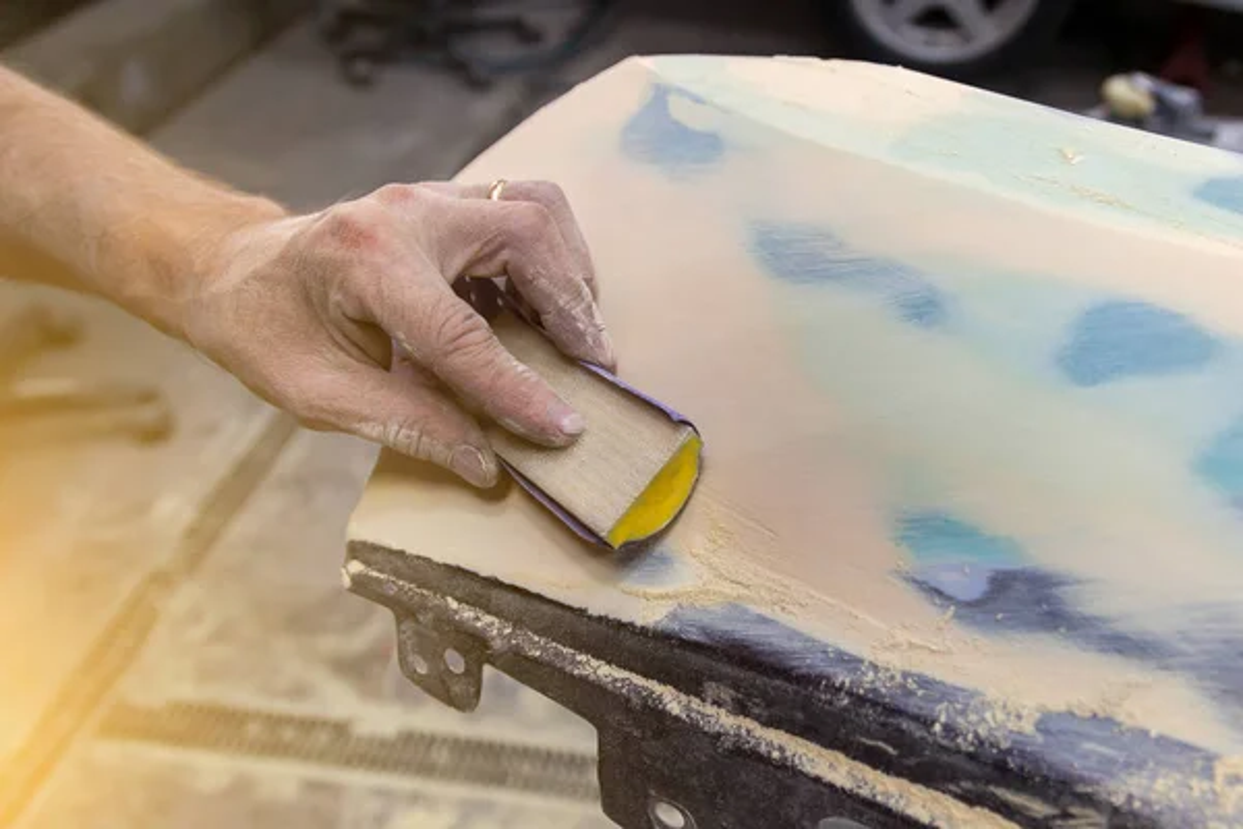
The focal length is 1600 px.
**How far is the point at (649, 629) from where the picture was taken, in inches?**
22.8 in.

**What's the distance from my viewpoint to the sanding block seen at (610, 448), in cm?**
59.5 cm.

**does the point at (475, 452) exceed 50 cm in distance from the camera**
Yes.

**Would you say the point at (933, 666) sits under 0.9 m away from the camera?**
Yes.

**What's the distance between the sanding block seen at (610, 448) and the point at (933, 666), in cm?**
14.2 cm.

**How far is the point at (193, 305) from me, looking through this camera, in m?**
0.682 m.

